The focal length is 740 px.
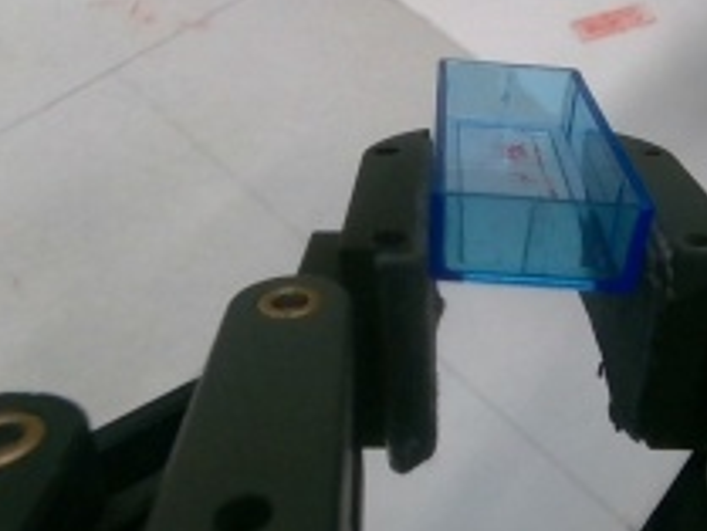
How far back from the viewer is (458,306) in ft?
0.66

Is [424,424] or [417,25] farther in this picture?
[417,25]

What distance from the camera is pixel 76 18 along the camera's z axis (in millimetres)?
244

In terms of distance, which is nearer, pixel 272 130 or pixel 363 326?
pixel 363 326

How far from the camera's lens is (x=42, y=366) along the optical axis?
0.19 m

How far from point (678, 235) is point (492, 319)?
0.399 ft

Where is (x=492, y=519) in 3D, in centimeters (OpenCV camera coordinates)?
(3.4, 6.1, 17.5)

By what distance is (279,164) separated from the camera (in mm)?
222

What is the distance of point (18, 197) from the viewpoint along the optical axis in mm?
211

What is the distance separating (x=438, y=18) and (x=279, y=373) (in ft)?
0.71

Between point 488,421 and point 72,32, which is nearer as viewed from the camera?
point 488,421

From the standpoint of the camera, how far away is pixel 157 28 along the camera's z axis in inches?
9.64

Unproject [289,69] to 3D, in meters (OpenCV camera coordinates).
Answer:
(-0.020, -0.063, 0.240)

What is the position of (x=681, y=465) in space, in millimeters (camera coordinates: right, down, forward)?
(86, 53, 183)

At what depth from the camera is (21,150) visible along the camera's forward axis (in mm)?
218

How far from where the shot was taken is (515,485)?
179mm

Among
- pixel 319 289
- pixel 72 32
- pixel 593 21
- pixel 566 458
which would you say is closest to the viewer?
pixel 319 289

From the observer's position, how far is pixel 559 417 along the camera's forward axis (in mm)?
188

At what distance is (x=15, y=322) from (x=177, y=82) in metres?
0.09

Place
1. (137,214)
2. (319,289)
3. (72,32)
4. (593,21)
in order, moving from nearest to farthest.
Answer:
1. (319,289)
2. (137,214)
3. (72,32)
4. (593,21)

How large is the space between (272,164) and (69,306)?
0.07 metres

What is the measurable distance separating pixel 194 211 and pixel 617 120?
14.0 centimetres
